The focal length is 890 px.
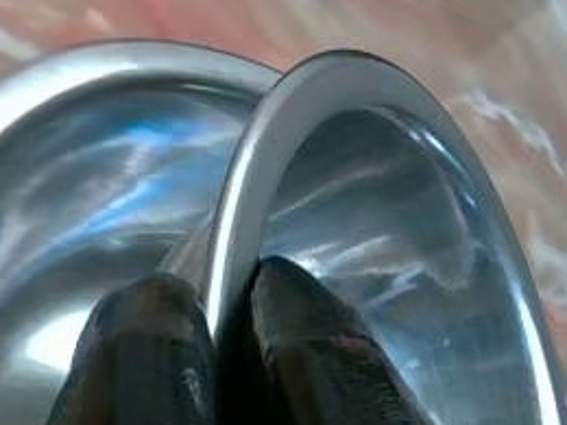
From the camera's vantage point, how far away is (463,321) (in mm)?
178

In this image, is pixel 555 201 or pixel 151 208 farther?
pixel 555 201

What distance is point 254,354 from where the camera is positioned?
0.079 meters

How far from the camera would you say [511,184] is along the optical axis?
13.53 inches

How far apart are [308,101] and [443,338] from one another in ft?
0.242

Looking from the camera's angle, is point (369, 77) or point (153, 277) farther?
point (369, 77)

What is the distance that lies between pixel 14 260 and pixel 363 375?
0.104m

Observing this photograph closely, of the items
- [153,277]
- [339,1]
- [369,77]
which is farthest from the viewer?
[339,1]

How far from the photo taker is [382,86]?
142 mm

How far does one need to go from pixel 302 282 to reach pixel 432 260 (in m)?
0.085

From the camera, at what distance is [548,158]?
0.383m

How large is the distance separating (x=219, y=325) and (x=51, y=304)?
82 millimetres

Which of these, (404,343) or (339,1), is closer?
(404,343)

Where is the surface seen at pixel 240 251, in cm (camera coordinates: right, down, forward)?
(-0.5, 0.4, 9.4)

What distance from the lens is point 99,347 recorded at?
75 millimetres

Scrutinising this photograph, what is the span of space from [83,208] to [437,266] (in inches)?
2.76

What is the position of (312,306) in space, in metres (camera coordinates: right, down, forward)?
(0.003, 0.009, 0.084)

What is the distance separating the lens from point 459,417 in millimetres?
176

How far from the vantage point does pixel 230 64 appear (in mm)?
229

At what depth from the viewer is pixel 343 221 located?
15.7 cm

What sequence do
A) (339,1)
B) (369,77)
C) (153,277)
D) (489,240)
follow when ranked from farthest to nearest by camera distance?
(339,1)
(489,240)
(369,77)
(153,277)

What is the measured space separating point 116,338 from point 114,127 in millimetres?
125

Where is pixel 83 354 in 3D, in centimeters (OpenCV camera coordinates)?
(-1.8, 1.3, 7.7)
